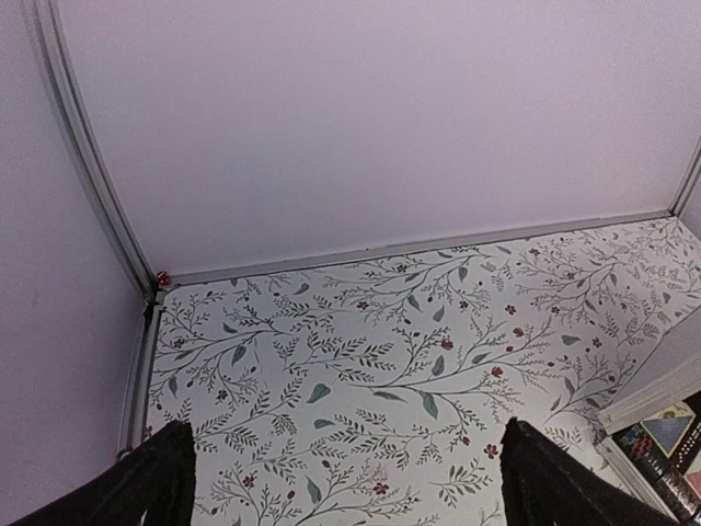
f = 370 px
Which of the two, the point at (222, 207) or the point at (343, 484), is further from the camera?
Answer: point at (222, 207)
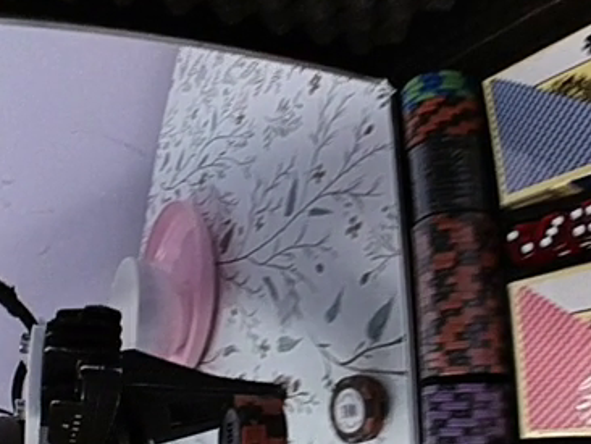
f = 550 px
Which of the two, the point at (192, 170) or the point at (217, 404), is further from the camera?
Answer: point at (192, 170)
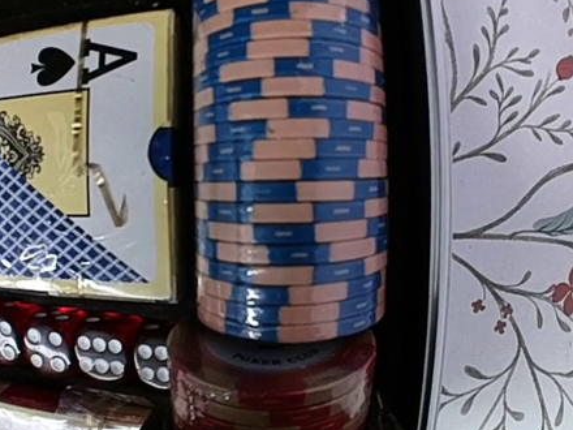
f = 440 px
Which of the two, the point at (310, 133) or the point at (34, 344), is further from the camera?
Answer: point at (34, 344)
